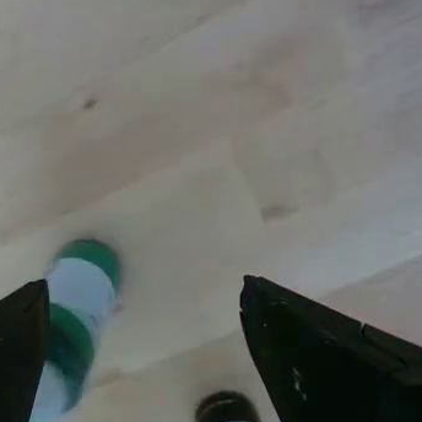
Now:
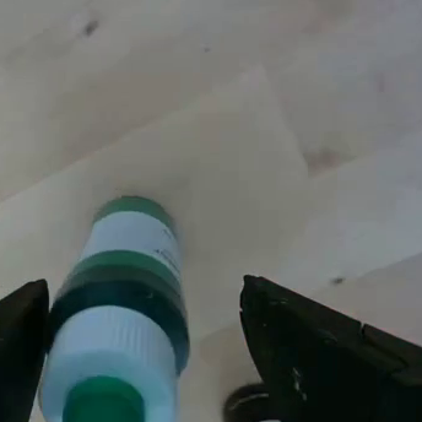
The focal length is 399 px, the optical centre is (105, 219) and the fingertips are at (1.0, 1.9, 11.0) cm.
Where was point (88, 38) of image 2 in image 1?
[88, 112]
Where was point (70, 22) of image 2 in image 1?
[72, 99]
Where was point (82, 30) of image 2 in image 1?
[82, 106]
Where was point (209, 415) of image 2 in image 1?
[183, 419]
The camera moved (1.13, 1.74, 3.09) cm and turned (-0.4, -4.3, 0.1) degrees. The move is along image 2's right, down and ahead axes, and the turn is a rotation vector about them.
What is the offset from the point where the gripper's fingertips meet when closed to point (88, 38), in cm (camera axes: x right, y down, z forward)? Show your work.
Match in image 1: (88, 112)
Lens distortion: small
With the camera's turn undone = (88, 112) rotated by (0.4, 4.3, -0.1) degrees = (118, 109)
Shift in y = 109 − 38 = 71 px
Pixels from centre = 109 − 219 = -110 px
Depth = (focal length × move down − pixels from centre × move ahead) / shift = (399 × 1.74 − (-110) × 3.09) / 71 = (694.26 − (-339.9)) / 71 = 1034.16 / 71 = 14.6 cm
Right of the camera = (x − centre x) × depth / focal length = (88 − 105) × 14.6 / 399 = -0.6 cm
Down from the camera = (y − centre y) × depth / focal length = (38 − 219) × 14.6 / 399 = -6.6 cm
Offset = (right, down, depth) − fingertips = (-0.6, -6.6, 14.6) − (1.0, 1.9, 11.0) = (-1.6, -8.5, 3.6) cm
Is that point where the fingertips would close? no
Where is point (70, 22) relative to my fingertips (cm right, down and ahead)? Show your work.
Match in image 1: (72, 99)
Lens distortion: small
With the camera's turn undone = (72, 99) rotated by (0.4, 4.3, -0.1) degrees = (102, 96)
Shift in y = 96 − 22 = 74 px
Pixels from centre = 96 − 219 = -123 px
Depth = (focal length × move down − pixels from centre × move ahead) / shift = (399 × 1.74 − (-123) × 3.09) / 74 = (694.26 − (-380.07)) / 74 = 1074.33 / 74 = 14.5 cm
Right of the camera = (x − centre x) × depth / focal length = (70 − 105) × 14.5 / 399 = -1.3 cm
Down from the camera = (y − centre y) × depth / focal length = (22 − 219) × 14.5 / 399 = -7.2 cm
Offset = (right, down, depth) − fingertips = (-1.3, -7.2, 14.5) − (1.0, 1.9, 11.0) = (-2.3, -9.1, 3.5) cm
Is that point where the fingertips would close? no
